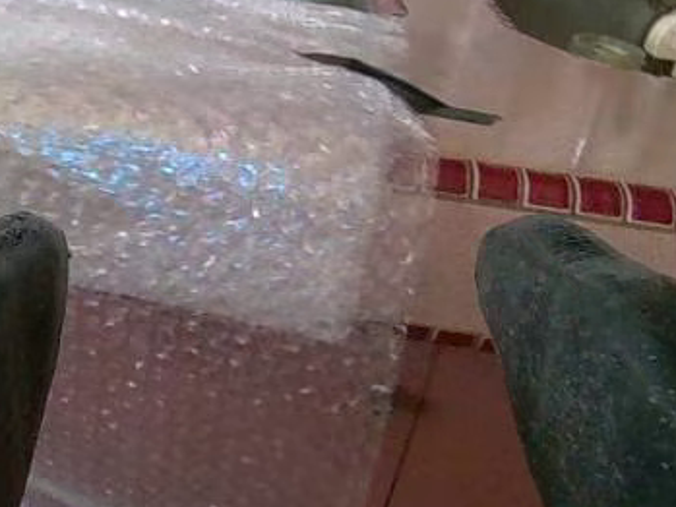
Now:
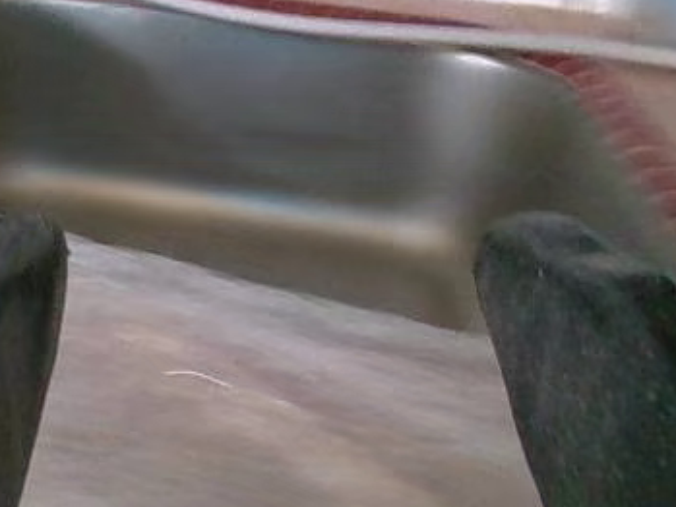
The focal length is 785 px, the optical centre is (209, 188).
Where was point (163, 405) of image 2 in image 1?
out of view
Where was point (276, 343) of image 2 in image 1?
out of view
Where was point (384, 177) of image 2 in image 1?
hidden
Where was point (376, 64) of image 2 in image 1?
out of view
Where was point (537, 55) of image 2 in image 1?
out of view
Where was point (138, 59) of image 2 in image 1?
out of view
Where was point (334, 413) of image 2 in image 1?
out of view
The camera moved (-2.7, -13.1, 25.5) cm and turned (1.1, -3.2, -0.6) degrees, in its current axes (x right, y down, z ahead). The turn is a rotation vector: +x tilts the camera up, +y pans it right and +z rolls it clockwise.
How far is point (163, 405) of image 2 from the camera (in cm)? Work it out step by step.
In image 1: out of view, so can't triangulate
Estimated depth ≈ 13.9 cm
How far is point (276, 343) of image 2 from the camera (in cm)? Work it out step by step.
In image 1: out of view, so can't triangulate
Estimated depth ≈ 15.6 cm
